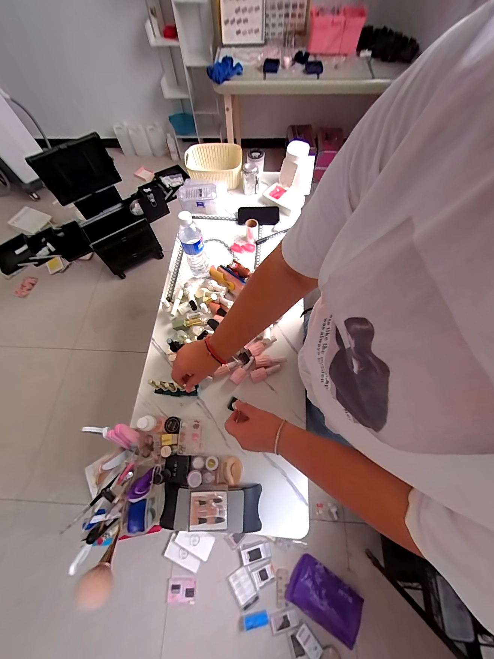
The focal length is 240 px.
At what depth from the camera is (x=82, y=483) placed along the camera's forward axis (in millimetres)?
1174

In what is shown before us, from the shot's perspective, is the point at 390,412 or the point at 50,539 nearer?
the point at 390,412

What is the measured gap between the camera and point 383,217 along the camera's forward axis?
0.225m

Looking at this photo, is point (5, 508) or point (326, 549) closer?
point (326, 549)

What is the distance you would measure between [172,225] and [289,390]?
1.394 m

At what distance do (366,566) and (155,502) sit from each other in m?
1.091

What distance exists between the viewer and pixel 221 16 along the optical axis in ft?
4.506

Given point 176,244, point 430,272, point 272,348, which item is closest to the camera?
point 430,272

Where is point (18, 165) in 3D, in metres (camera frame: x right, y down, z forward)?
(-1.781, -1.275, 1.860)

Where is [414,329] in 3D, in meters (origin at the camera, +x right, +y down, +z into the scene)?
(0.144, 0.000, 0.205)

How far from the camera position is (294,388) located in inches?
24.59

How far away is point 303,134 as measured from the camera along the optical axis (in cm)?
192.8

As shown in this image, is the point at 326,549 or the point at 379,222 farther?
the point at 326,549

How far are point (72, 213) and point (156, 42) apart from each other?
52.40 inches

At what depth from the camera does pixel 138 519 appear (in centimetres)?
47.0

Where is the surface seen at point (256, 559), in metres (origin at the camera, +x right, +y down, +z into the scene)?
(0.042, 1.023, 1.060)

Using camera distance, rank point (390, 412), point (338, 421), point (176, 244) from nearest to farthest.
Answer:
1. point (390, 412)
2. point (338, 421)
3. point (176, 244)

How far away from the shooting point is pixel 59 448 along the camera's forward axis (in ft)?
3.918

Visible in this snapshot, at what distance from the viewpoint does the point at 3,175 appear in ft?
6.247

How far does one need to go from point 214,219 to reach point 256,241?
0.638 ft

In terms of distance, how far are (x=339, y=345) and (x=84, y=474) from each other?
4.687 ft

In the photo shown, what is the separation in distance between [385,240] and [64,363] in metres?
1.716

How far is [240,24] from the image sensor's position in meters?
1.360
